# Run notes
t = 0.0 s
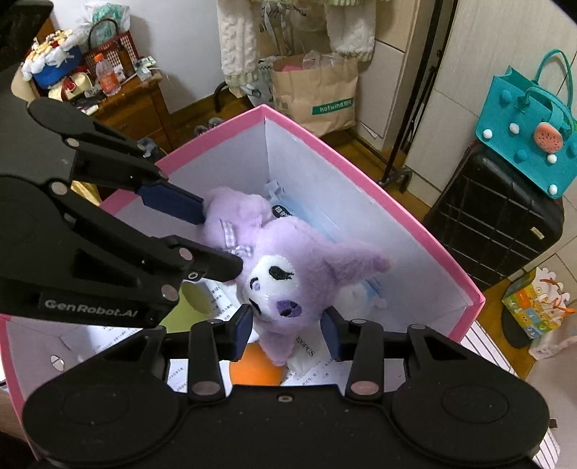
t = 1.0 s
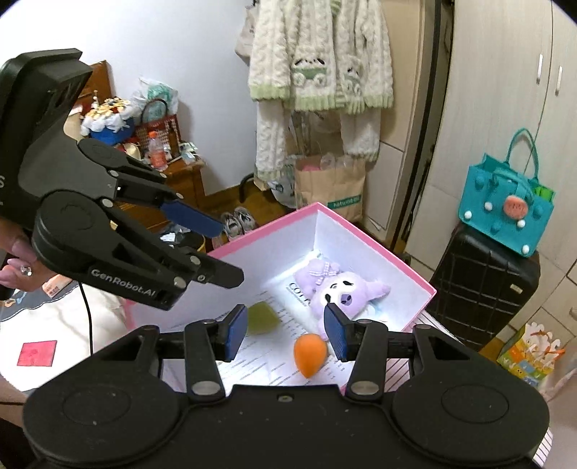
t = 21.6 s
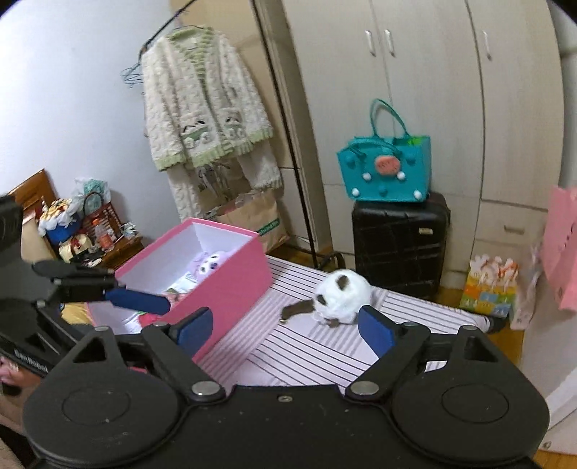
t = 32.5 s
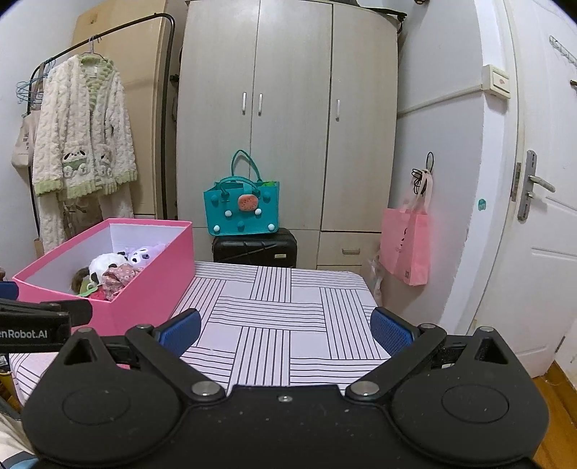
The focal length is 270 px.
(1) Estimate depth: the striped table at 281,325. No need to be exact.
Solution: Maybe 16 inches.
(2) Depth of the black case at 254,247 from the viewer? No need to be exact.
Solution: Approximately 43 inches.
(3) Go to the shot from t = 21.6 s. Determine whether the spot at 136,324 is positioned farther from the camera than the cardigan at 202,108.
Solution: no
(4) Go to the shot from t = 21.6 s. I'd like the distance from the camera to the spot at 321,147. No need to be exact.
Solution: The camera is 43 inches from the spot at 321,147.
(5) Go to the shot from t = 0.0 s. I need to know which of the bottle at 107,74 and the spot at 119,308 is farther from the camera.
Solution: I'd go with the bottle at 107,74.
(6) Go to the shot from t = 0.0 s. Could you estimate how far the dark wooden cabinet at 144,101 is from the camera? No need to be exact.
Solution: The dark wooden cabinet at 144,101 sits about 30 inches away.
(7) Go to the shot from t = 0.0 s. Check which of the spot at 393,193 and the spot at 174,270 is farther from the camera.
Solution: My answer is the spot at 393,193.
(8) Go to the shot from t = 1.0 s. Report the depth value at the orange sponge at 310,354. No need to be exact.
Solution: Close to 12 inches.
